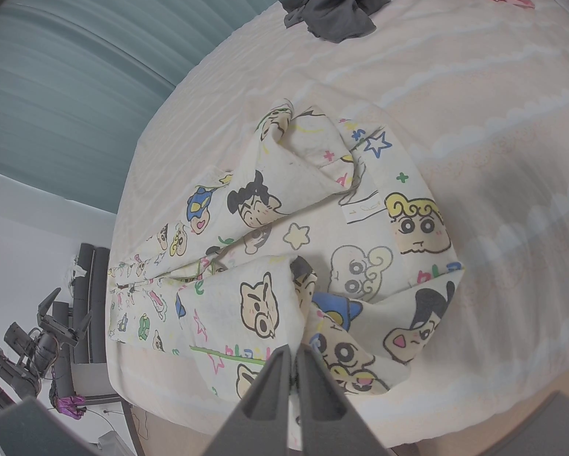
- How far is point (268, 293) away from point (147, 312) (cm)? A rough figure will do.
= 27
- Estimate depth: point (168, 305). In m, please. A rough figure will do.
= 0.21
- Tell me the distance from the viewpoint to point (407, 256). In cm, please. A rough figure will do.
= 10
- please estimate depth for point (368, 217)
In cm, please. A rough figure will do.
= 13
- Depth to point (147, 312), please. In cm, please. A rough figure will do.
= 25
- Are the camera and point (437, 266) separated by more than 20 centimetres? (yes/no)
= No
